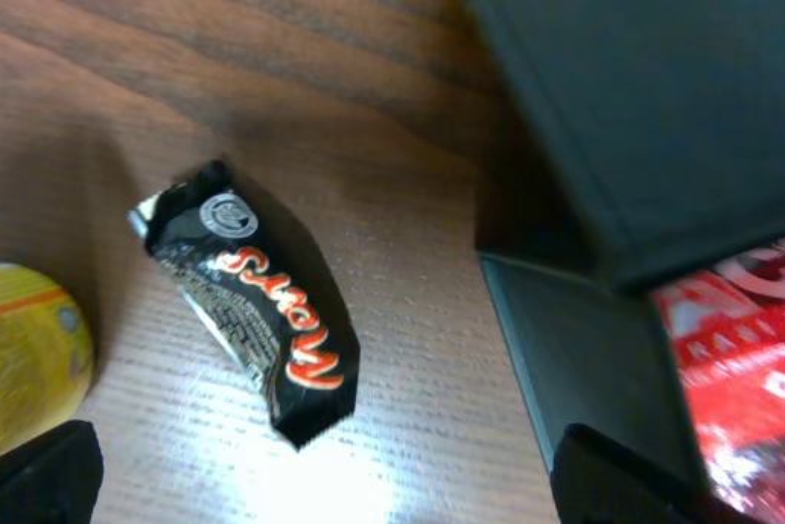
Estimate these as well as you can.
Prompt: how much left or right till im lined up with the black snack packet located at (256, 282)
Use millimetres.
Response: From here, 17 millimetres left.

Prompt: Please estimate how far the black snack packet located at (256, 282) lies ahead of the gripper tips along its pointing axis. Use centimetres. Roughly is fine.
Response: The black snack packet located at (256, 282): 5 centimetres.

